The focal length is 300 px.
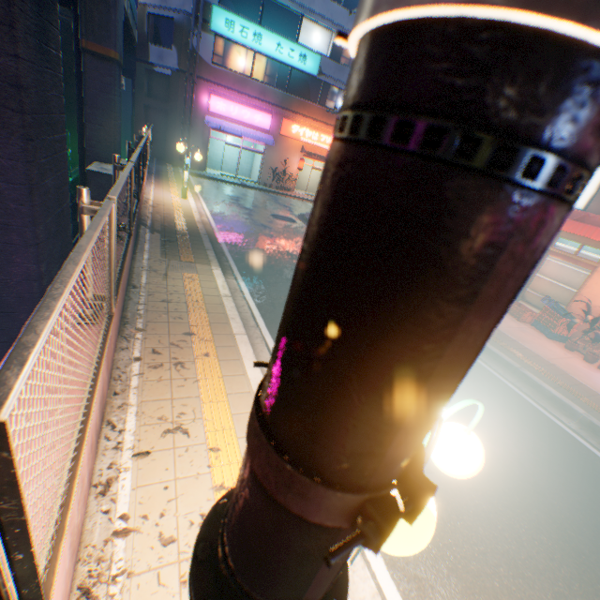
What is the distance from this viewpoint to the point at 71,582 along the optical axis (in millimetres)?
2033

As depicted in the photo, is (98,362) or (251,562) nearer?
(251,562)

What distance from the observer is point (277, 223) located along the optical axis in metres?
14.9

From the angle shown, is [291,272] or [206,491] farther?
[291,272]

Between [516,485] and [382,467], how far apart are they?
18.0 ft

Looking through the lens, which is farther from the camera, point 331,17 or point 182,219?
point 331,17

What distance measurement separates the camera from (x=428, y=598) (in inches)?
109

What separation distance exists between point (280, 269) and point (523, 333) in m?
7.85

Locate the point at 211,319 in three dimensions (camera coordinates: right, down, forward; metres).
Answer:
(-1.62, 0.35, 5.50)

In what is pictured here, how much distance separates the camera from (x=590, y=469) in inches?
194

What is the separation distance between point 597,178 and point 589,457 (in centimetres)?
913

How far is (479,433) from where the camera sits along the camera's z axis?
498cm

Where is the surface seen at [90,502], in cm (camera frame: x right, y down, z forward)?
(-176, 170, 252)

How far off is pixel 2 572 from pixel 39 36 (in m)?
8.27

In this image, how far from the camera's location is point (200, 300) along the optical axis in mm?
5973

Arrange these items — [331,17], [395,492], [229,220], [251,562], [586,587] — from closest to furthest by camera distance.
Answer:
[395,492] < [251,562] < [586,587] < [229,220] < [331,17]

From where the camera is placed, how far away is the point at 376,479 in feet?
1.00

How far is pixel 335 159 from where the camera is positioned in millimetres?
237

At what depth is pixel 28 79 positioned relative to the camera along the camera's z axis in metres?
5.15

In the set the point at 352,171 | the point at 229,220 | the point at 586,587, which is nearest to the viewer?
the point at 352,171

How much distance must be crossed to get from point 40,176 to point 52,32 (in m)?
3.04

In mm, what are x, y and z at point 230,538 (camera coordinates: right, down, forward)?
(-104, 357, 448)

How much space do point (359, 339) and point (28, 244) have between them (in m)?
8.08
